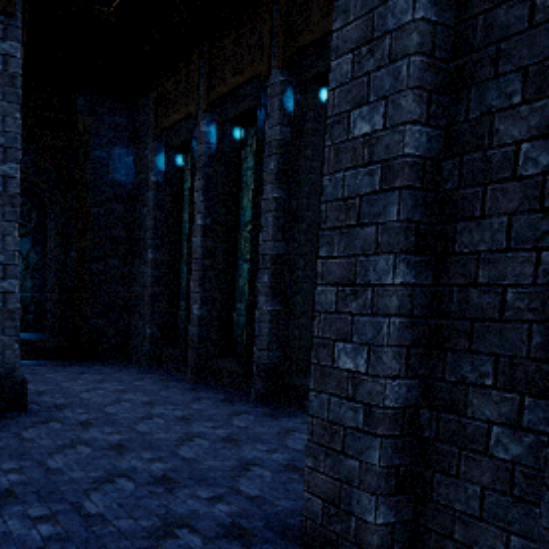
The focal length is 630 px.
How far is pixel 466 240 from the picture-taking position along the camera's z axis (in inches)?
151

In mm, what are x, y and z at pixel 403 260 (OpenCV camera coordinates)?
(756, -50, 3898)

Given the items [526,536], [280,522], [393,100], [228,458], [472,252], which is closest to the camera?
[526,536]

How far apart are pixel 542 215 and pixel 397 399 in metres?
1.29

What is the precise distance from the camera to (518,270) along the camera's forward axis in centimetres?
350

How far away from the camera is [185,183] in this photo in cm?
1616

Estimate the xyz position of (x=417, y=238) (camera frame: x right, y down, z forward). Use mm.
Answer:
(844, -178, 3954)

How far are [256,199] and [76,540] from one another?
8853 millimetres

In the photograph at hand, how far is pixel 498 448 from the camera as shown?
11.3 ft

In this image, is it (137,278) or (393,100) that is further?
(137,278)

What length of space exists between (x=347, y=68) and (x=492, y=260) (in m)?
1.66

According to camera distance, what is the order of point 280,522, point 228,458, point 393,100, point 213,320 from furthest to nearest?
point 213,320 > point 228,458 > point 280,522 > point 393,100

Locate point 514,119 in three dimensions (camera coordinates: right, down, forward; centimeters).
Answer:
(126, -78, 365)

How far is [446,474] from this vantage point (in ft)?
12.2

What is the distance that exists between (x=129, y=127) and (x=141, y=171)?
138cm

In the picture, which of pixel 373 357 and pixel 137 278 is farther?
pixel 137 278

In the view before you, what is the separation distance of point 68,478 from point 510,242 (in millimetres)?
4436

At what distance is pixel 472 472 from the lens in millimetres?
3578

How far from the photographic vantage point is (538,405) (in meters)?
3.29

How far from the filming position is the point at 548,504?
9.34ft

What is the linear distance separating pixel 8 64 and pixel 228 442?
607cm

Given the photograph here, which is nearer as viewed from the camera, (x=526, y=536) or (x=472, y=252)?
(x=526, y=536)

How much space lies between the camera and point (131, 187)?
18.1 meters
